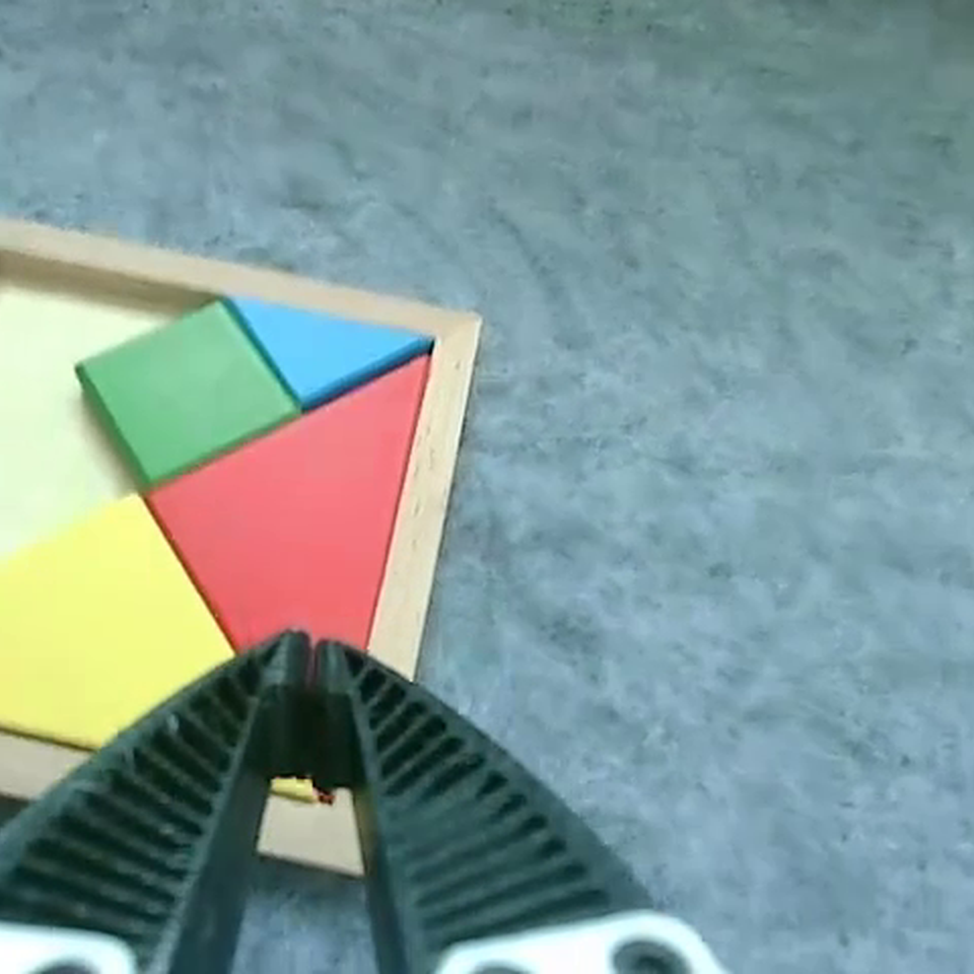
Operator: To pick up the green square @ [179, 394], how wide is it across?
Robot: 3.5 centimetres
